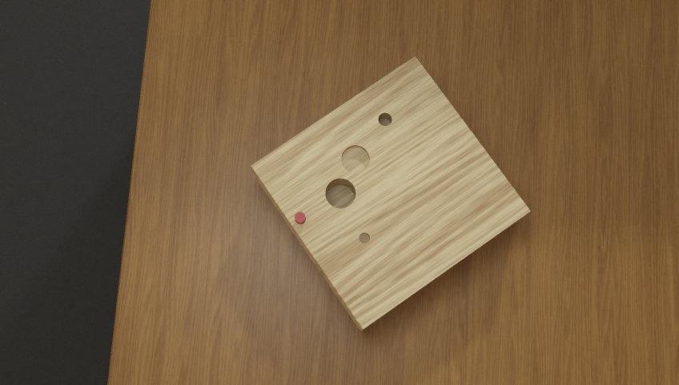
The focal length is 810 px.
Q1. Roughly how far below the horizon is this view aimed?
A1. 79 deg.

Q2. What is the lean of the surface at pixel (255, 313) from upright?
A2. 90 deg.

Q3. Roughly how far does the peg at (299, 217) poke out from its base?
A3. 0.5 inches.

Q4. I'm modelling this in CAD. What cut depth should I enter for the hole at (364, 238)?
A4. 0.3 inches.

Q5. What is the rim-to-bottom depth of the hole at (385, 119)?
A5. 0.8 inches.

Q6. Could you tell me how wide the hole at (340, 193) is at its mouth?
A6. 1.2 inches.

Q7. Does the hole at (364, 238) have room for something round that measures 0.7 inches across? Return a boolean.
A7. False

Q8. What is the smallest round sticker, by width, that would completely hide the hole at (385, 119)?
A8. 0.5 inches.

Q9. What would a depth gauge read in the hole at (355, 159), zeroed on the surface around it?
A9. 0.3 inches.

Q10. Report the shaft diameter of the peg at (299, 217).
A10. 0.4 inches.

